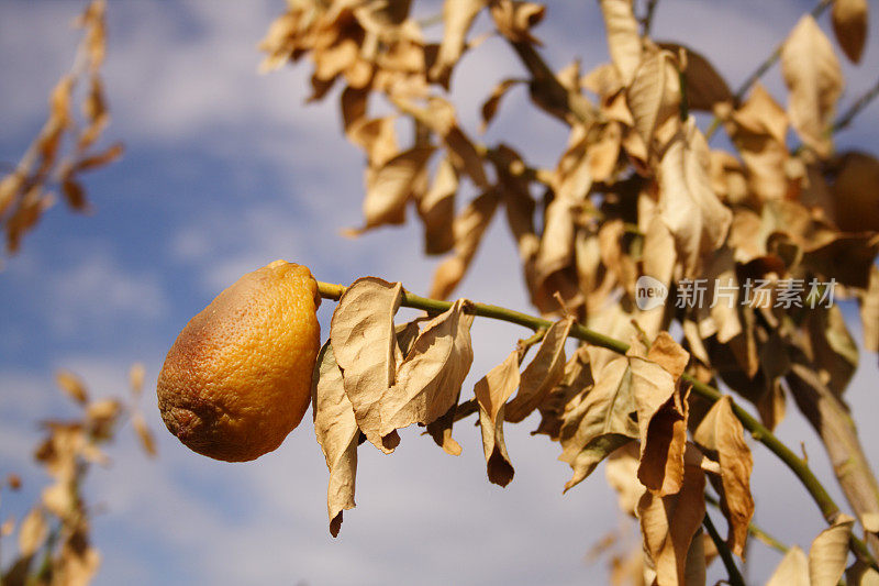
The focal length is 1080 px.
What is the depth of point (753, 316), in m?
0.611
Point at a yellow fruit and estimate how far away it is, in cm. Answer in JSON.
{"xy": [244, 366], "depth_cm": 41.3}
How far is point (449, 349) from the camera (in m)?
0.428
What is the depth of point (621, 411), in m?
0.479
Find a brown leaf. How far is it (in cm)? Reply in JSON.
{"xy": [335, 434], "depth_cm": 42.7}
